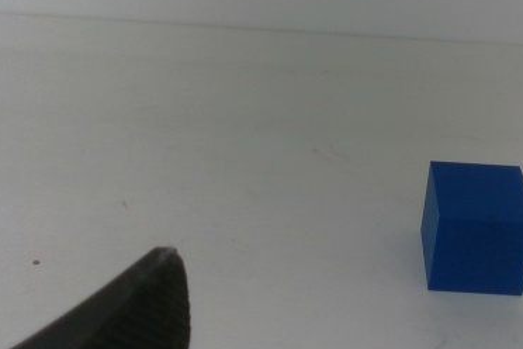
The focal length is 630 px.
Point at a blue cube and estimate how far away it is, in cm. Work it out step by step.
Position in the image: (477, 225)
Edges: (476, 292), (484, 165)
Size in the image = √((484 - 476)² + (292 - 165)²) = 127 px
True size ≈ 6.9 cm
Distance from the camera = focal length × true size / size in the image = 630 × 6.9 / 127 = 34.2 cm
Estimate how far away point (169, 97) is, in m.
0.508
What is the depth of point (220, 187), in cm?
41.1
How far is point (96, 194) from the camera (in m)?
0.396
